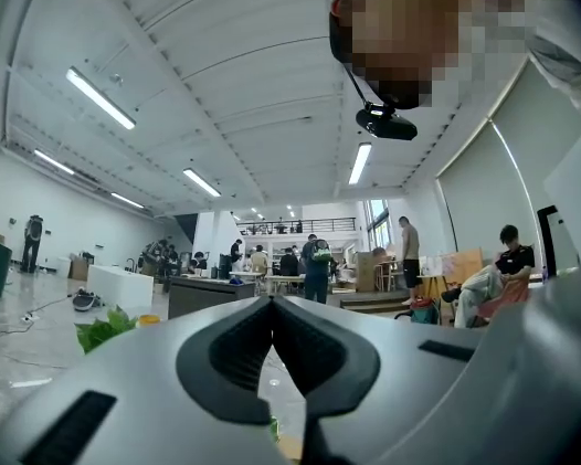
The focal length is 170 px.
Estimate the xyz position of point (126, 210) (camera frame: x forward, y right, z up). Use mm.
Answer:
(3777, -5131, 581)

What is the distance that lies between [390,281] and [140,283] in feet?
18.158

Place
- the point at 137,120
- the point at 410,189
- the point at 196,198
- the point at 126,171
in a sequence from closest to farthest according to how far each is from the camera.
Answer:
1. the point at 137,120
2. the point at 126,171
3. the point at 410,189
4. the point at 196,198

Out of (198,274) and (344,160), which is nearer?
(198,274)

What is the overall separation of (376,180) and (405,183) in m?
0.951

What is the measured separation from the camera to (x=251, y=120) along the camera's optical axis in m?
2.019

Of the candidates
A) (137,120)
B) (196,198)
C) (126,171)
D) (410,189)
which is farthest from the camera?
(196,198)

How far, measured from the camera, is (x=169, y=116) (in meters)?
1.674

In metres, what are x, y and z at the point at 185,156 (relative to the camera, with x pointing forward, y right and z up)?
(2.605, -2.003, 1.446)

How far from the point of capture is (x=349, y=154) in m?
2.827

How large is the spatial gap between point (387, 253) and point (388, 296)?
1902mm

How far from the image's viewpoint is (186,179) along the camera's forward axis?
3.417 meters

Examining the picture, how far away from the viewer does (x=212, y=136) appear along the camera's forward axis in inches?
80.27

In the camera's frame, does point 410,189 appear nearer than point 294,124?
No

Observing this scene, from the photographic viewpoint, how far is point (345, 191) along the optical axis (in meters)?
4.195

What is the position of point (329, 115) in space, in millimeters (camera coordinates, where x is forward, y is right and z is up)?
(1986, 585, 1603)

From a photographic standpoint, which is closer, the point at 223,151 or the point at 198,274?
the point at 198,274

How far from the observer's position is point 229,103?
5.502ft

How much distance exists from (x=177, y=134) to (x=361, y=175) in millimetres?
3767

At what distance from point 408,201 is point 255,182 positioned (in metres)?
3.969

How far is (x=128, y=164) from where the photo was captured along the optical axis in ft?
8.146

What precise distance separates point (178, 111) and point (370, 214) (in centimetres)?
683.3

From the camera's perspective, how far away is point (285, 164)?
3.117 m
